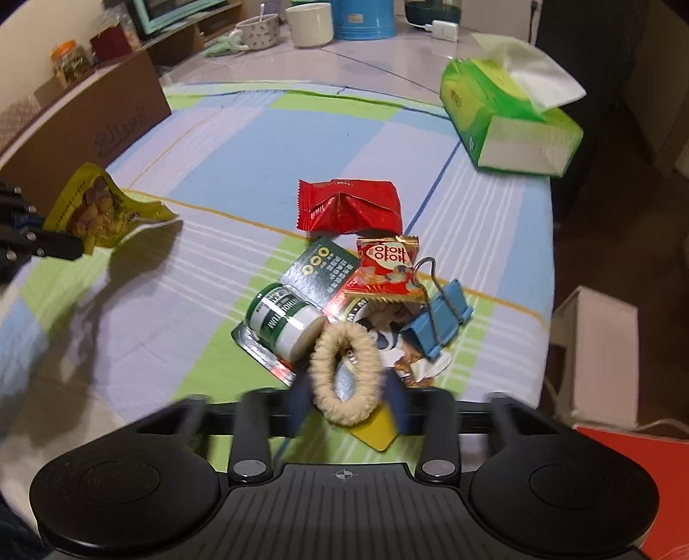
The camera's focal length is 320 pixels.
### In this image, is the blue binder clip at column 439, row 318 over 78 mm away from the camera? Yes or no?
yes

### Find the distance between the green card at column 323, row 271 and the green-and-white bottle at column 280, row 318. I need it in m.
About 0.059 m.

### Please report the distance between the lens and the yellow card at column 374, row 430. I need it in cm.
It's about 15.4 cm away.

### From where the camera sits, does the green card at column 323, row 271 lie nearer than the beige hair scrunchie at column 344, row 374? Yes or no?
no

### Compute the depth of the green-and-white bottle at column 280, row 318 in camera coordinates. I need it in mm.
About 163 mm from the camera.

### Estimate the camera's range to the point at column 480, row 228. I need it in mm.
Approximately 220 mm.

